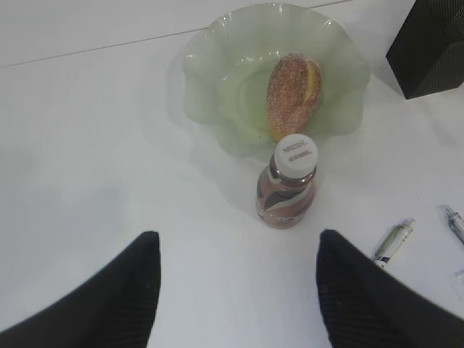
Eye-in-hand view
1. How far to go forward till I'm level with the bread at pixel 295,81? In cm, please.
Around 30.6 cm forward.
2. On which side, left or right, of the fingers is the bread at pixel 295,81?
Right, I think.
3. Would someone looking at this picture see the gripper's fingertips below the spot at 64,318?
No.
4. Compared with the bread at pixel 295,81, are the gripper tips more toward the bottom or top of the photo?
The gripper tips are closer to the bottom edge than the bread at pixel 295,81.
